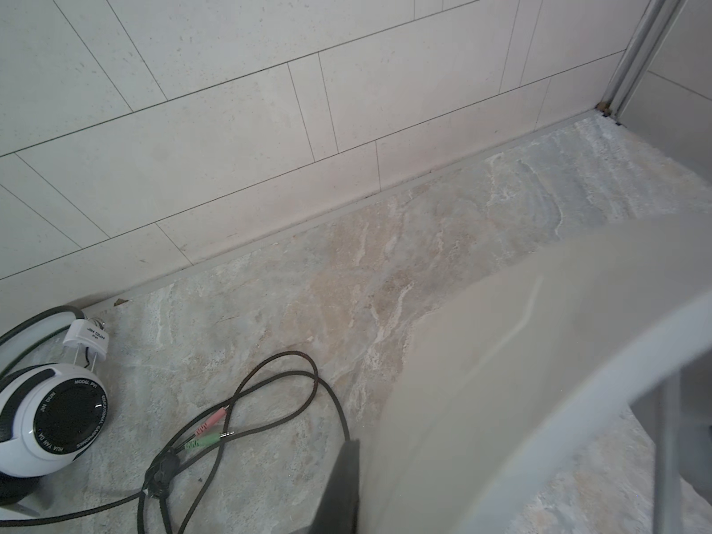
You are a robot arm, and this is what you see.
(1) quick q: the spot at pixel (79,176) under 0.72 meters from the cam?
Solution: Yep.
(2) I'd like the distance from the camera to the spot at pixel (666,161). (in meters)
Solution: Estimated at 0.447 meters.
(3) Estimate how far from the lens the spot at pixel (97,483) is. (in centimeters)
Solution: It's roughly 31.6 centimeters from the lens.
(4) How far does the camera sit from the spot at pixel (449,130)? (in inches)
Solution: Looks like 19.5 inches.
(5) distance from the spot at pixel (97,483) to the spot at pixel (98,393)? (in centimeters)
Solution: Best guess: 8.7 centimeters.
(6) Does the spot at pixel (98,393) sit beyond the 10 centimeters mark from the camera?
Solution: Yep.
